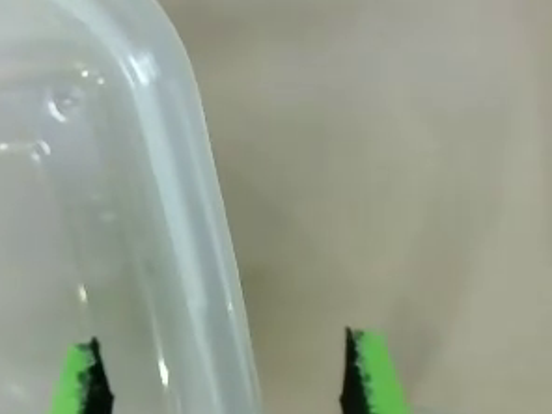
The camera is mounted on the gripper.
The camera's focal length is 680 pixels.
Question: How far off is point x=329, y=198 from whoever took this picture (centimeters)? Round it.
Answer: 19 cm

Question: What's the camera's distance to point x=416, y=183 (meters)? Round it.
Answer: 0.20 m

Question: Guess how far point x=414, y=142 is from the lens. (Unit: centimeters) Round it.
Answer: 19 cm

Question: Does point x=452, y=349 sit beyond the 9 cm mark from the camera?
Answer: yep

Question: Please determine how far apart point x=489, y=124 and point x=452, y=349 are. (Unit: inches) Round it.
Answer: 3 in

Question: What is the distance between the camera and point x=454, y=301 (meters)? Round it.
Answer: 0.21 m

